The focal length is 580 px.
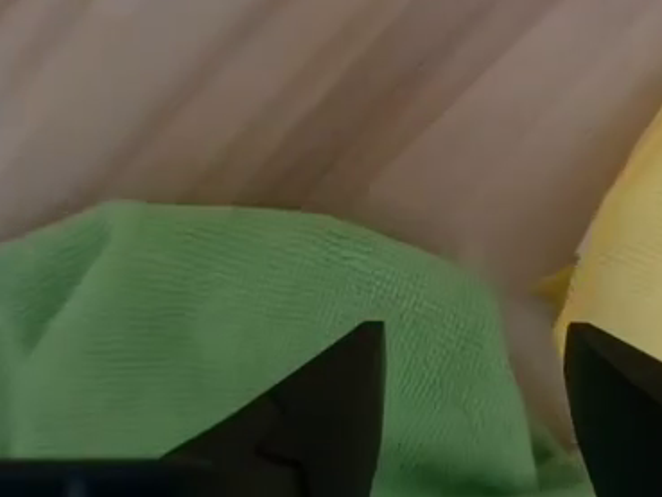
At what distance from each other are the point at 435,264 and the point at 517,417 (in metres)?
0.046

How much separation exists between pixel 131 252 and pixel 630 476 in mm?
115

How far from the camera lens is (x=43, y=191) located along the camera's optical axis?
6.34 inches

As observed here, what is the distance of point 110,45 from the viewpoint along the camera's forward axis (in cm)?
15.0

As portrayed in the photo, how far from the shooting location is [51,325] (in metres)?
0.149

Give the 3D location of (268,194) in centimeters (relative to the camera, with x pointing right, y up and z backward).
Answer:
(-1.6, 1.4, -16.1)

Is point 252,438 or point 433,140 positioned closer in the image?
point 252,438

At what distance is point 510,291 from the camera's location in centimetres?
17.1

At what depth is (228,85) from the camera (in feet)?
0.502

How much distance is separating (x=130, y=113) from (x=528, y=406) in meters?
0.146

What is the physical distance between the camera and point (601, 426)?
0.085 meters

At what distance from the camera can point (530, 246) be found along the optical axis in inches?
6.55

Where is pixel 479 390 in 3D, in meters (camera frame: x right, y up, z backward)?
(0.038, -0.036, -0.142)

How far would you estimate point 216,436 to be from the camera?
0.066 meters

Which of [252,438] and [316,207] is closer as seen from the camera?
[252,438]

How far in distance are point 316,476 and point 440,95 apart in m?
0.115

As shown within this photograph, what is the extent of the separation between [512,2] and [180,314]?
0.114m

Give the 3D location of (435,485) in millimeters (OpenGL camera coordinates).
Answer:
(27, -62, -149)

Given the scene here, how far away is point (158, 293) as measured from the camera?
144 millimetres

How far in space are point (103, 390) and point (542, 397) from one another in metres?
0.129
